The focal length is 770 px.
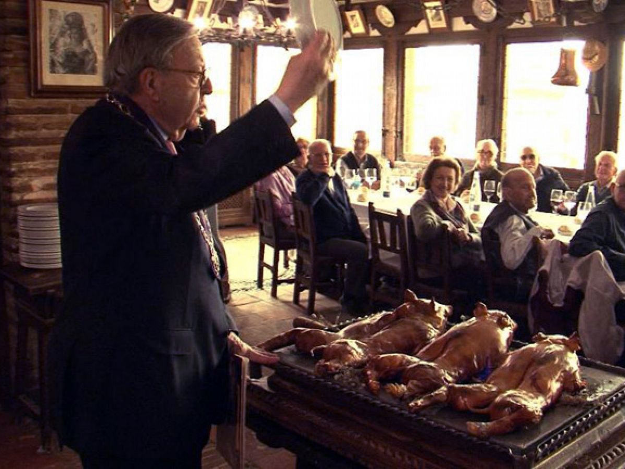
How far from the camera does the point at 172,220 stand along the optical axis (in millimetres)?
1363

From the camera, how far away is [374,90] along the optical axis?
31.5 feet

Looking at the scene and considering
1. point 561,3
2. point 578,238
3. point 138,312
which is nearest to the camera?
point 138,312

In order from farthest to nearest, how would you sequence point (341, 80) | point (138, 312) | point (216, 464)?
point (341, 80)
point (216, 464)
point (138, 312)

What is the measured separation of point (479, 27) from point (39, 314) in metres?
6.14

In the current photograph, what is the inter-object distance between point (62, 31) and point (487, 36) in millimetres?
5592

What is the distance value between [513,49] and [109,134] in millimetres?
7194

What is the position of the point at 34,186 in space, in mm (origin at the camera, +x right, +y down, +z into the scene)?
(-1237, -213, 3493)

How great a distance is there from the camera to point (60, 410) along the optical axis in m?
1.47

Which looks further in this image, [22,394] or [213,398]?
[22,394]

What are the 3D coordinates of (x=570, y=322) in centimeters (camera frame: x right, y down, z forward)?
(138, 47, 407)

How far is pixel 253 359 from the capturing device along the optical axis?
1.62m

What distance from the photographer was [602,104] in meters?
6.97

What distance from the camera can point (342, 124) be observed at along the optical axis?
10070 millimetres

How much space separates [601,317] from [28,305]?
2.69 metres

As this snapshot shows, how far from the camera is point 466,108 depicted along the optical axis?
8543mm

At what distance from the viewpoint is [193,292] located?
55.2 inches

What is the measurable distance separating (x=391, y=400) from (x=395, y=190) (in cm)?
547

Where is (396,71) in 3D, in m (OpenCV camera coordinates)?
(0.99, -1.92, 9.05)

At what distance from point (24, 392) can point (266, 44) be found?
649 centimetres

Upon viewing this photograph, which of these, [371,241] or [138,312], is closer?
[138,312]

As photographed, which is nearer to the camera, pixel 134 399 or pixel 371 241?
pixel 134 399

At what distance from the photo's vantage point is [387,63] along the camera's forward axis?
918 cm
